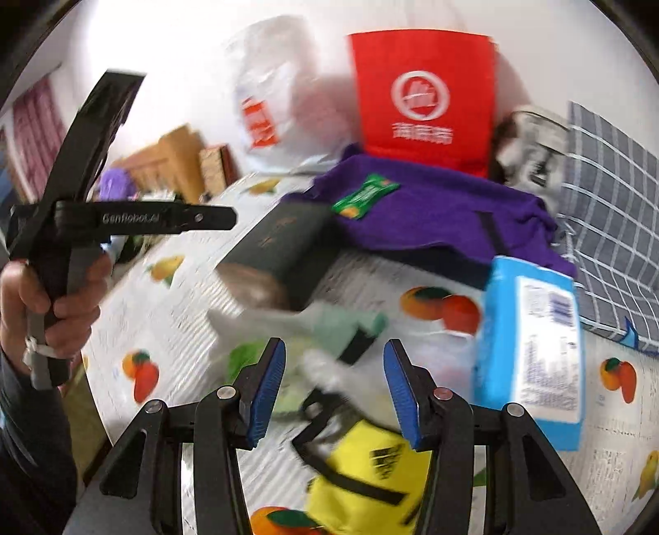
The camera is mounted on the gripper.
> Need to know the nearer one: the white glove at (287, 324) or pixel (270, 367).
Looking at the white glove at (287, 324) and pixel (270, 367), what sits nearer the lens is pixel (270, 367).
> hey which is further back, the yellow pouch at (371, 473) or pixel (359, 263)
Ranking the yellow pouch at (371, 473) and pixel (359, 263) by depth, the farther comes out as pixel (359, 263).
> Depth to the packet at (364, 195), please.
The z-distance from the camera to the packet at (364, 195) is 0.373 metres.
> What's the as-the-crow-flies distance from the packet at (364, 195) to the yellow pouch at (371, 473)?
The vector from the packet at (364, 195) to the yellow pouch at (371, 473) has a length of 0.354 metres.
> is the camera less than 0.2 metres away from pixel (145, 293)
no
> Give an estimate of the distance between pixel (225, 144) and the white glove at (287, 324).
The real-world distance between pixel (225, 144) and the white glove at (287, 324) is approximately 0.810 metres.
> Determine whether pixel (411, 490) is positioned farther from the camera than pixel (272, 86).
no
